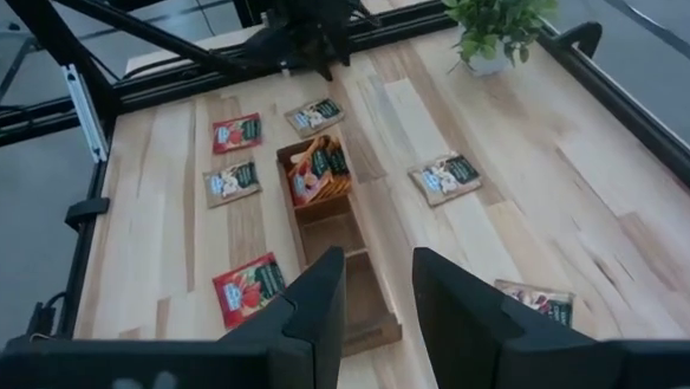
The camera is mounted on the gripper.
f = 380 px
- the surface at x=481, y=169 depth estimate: 19.4 inches
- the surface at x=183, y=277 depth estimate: 18.0 inches
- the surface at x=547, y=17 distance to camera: 20.1 inches
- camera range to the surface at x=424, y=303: 3.7 inches
